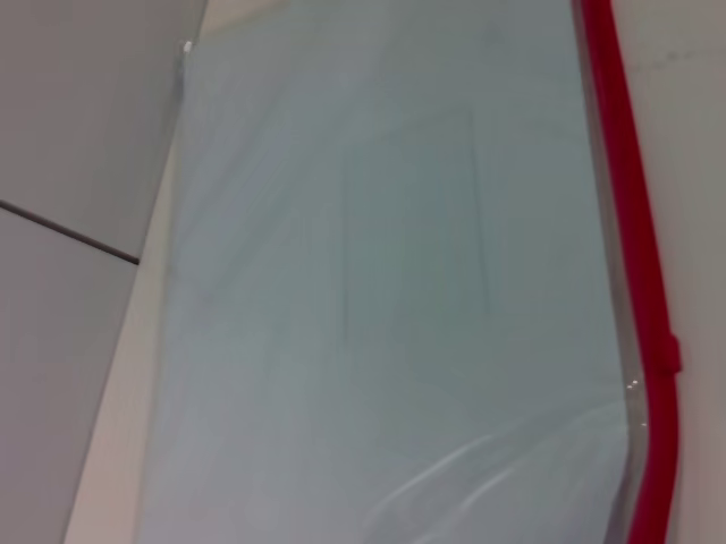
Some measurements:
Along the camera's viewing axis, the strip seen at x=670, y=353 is 21.1 cm out.
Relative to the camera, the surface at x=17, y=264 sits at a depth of 32.4 cm.
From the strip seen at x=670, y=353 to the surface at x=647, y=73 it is 10.1 cm.
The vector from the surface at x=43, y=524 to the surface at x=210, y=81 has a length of 24.7 cm.
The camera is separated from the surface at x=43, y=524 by 33.5 cm.
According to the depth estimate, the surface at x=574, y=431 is 21.9 cm from the camera.
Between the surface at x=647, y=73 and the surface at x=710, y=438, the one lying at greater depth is the surface at x=647, y=73.
